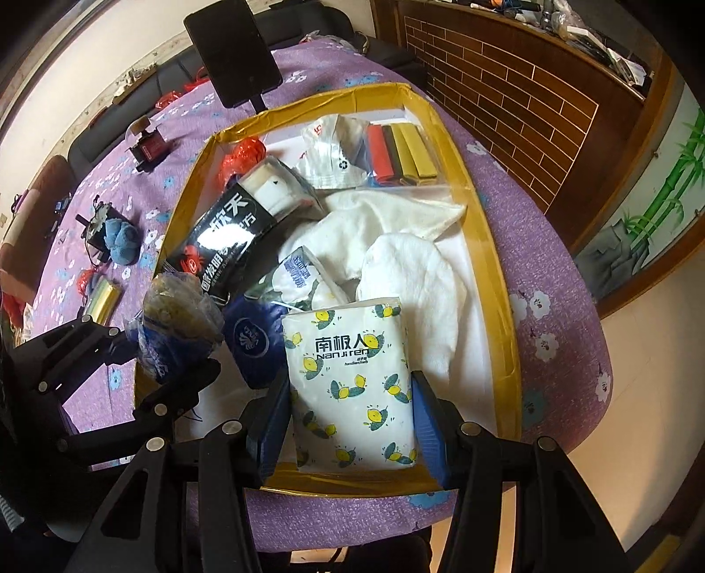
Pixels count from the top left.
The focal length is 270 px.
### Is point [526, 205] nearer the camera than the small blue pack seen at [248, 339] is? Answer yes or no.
No.

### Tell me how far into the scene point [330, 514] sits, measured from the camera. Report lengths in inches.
Roughly 5.1 inches.

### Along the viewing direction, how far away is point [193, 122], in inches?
Roughly 14.1 inches.

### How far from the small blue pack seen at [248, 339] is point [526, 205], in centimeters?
Roughly 22.9 centimeters.

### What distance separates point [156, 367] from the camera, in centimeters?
Roughly 13.0 centimeters.

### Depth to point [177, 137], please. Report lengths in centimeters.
Roughly 34.8 centimeters.

